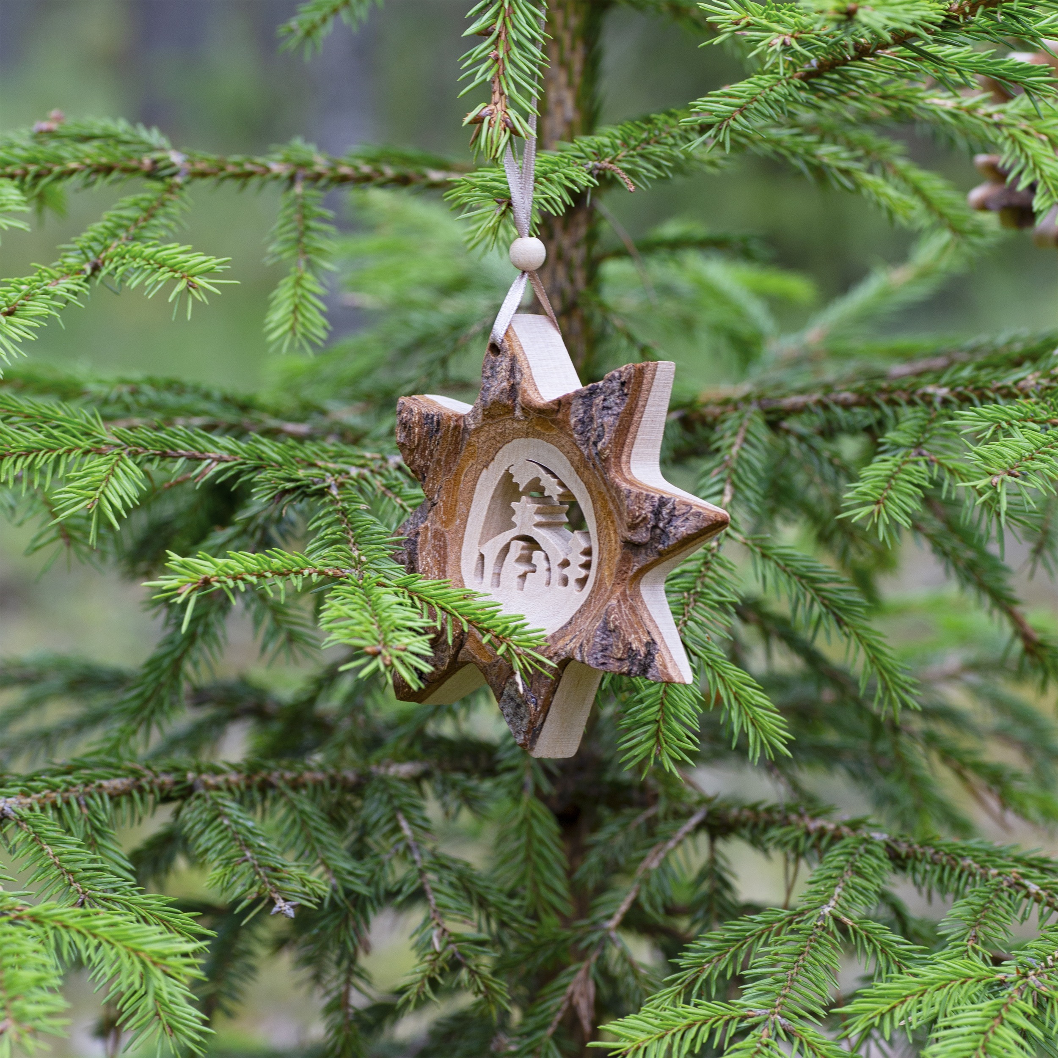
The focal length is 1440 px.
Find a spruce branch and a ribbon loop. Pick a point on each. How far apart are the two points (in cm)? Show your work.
Spruce branch: pixel (834, 616), depth ~ 32.0 cm
Ribbon loop: pixel (522, 225), depth ~ 29.8 cm
Offset in the image plane ~ 10.8 cm
Depth offset = 32.0 - 29.8 = 2.2 cm
Distance = sqrt(offset in the image plane**2 + depth offset**2) = sqrt(10.8**2 + 2.2**2) = 11.0 cm
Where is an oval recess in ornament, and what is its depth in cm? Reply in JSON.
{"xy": [531, 535], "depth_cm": 29.8}
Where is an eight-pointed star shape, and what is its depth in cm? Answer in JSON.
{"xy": [540, 538], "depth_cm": 29.6}
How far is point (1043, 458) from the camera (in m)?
0.28
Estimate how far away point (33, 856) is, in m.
0.28
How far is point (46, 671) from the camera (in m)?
0.43
